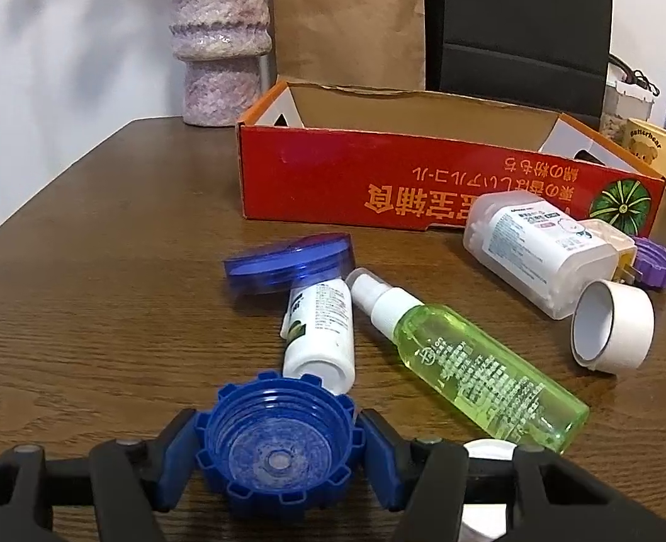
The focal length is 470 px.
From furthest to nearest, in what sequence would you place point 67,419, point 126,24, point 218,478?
point 126,24 → point 67,419 → point 218,478

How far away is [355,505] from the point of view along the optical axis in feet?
0.477

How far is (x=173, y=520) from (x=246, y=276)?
116 mm

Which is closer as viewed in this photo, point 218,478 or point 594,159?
point 218,478

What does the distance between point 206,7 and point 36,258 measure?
379mm

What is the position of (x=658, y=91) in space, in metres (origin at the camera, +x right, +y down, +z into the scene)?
(0.515, -0.285, 0.565)

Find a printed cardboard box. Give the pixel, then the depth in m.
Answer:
(410, 193), 0.316 m

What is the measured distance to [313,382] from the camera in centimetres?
15.6

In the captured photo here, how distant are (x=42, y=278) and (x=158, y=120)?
1.461 ft

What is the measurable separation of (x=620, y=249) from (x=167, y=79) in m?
0.644

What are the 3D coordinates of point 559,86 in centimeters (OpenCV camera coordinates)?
(31.8, -25.7, 56.0)

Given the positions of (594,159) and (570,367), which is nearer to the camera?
(570,367)

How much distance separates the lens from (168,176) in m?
0.416

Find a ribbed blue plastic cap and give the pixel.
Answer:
(277,445)

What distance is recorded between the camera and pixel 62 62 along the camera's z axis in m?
0.613

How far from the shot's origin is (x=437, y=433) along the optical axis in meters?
0.178

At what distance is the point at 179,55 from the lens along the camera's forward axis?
20.69 inches

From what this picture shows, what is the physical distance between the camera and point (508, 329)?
240mm

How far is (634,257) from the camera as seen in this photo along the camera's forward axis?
28.2 centimetres
